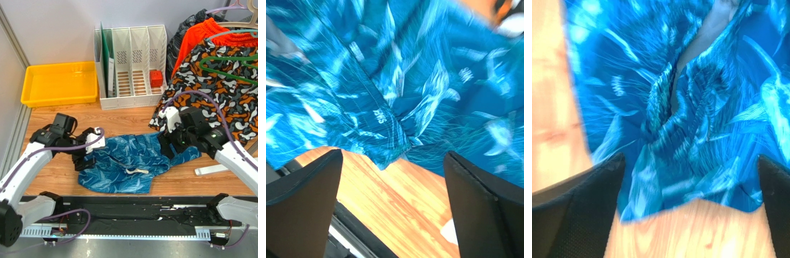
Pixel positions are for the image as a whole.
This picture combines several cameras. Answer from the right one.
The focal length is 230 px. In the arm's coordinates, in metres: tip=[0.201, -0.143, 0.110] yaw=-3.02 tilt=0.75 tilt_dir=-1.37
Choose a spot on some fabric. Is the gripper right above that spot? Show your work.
Fabric: at (702, 107)
Going straight down, the gripper lands at: (694, 152)
Offset right in the image ≈ 0.005 m
Offset up in the image ≈ 0.033 m
Image right, in the arm's axes = (cos(yaw), sin(yaw)) = (cos(-3.02), sin(-3.02)) = (-0.993, -0.121)
Image up, in the arm's axes = (-sin(yaw), cos(yaw)) = (0.121, -0.993)
Move = offset right × image right + offset up × image up = 0.005 × (-0.993, -0.121) + 0.033 × (0.121, -0.993) = (-0.001, -0.033) m
Target = tip + move = (0.201, -0.143) + (-0.001, -0.033) = (0.200, -0.176) m
Distance to move = √((-0.001)² + (-0.033)²) = 0.033 m
Lined up (within 0.02 m)? 0.033 ≥ 0.02, so no
